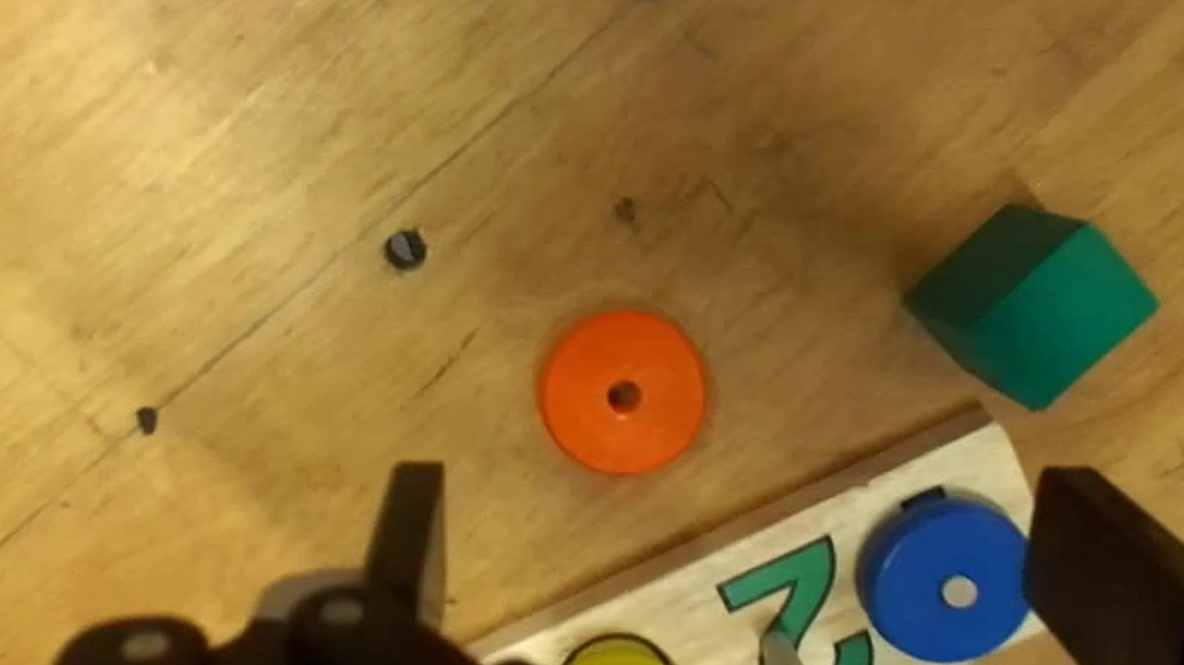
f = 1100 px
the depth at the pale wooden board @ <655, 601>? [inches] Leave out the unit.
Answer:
9.9
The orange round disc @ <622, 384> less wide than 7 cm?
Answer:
yes
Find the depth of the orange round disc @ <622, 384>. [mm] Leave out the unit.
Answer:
246
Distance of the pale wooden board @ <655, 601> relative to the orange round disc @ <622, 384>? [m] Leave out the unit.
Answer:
0.051
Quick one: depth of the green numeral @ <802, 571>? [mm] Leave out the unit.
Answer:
249
